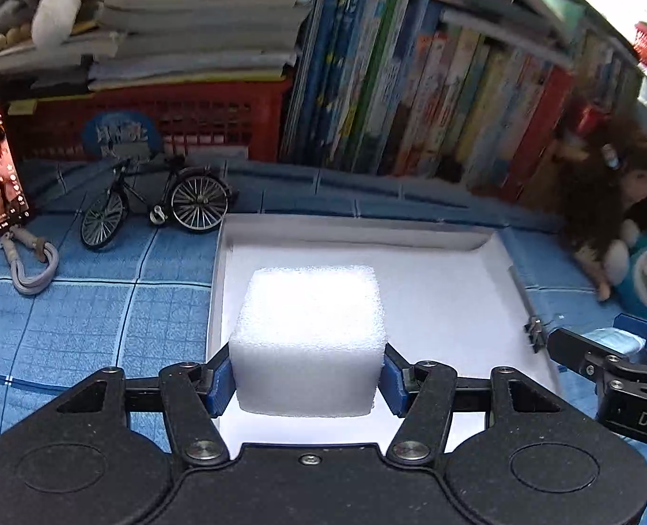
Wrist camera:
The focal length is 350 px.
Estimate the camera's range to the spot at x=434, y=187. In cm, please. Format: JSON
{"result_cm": 46.7}
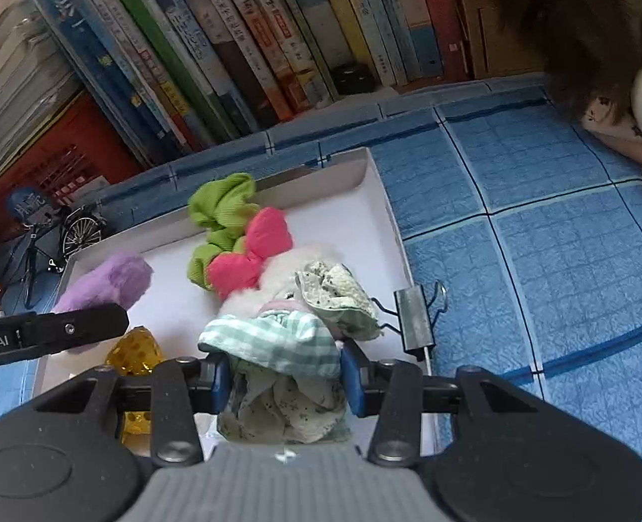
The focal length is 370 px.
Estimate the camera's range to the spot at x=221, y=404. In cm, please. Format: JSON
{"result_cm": 9.1}
